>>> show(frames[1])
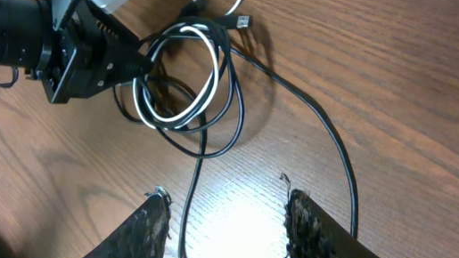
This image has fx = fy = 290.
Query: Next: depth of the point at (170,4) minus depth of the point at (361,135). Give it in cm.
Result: 8.7 centimeters
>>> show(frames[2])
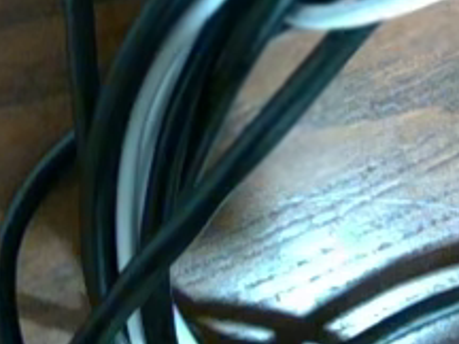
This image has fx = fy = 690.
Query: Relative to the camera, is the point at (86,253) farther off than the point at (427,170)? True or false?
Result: false
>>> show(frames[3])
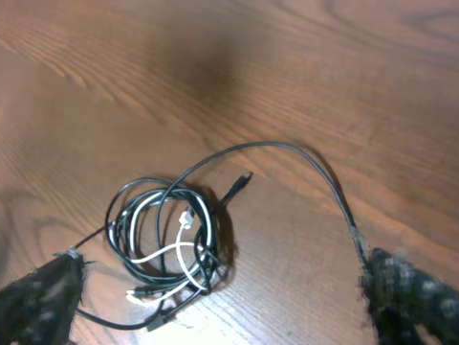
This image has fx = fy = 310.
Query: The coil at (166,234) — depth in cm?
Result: 37.9 centimeters
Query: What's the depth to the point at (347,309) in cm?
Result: 30.2 centimeters
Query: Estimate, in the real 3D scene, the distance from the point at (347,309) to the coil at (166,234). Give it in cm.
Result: 21.3 centimeters
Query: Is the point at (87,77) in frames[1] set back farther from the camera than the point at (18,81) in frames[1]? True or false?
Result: false
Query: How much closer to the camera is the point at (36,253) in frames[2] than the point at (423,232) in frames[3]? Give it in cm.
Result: 18.1 centimeters
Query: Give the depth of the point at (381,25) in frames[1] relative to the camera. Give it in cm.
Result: 25.5 centimeters
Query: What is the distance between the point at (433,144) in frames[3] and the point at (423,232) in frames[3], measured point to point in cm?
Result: 9.1 centimeters
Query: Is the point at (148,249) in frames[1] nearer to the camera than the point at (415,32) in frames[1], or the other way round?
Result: the point at (148,249) in frames[1]
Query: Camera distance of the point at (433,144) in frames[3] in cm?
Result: 32.4 centimeters
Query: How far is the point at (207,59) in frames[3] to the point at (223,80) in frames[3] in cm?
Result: 4.6 centimeters
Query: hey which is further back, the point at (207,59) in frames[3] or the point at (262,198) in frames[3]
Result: the point at (207,59) in frames[3]
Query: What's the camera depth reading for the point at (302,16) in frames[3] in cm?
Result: 41.4 centimeters
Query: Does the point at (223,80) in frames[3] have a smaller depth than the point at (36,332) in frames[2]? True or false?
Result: false
